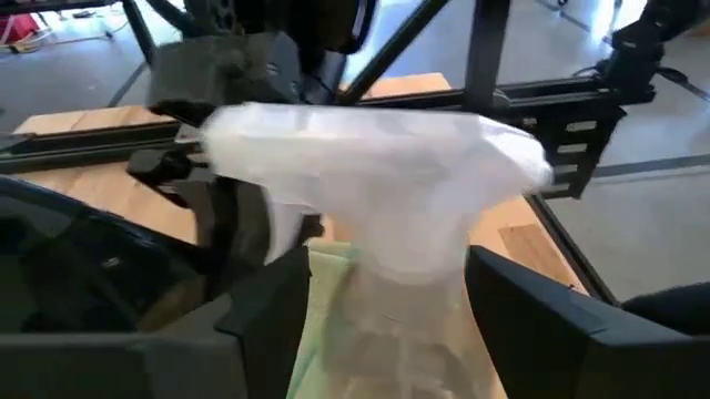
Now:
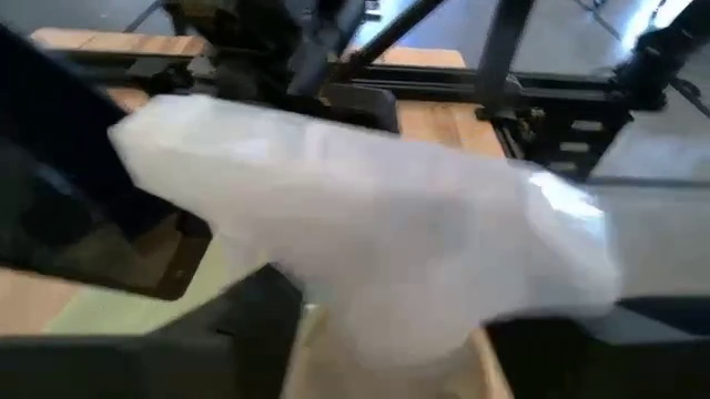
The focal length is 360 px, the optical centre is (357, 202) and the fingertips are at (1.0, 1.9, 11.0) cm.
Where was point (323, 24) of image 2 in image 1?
[307, 86]
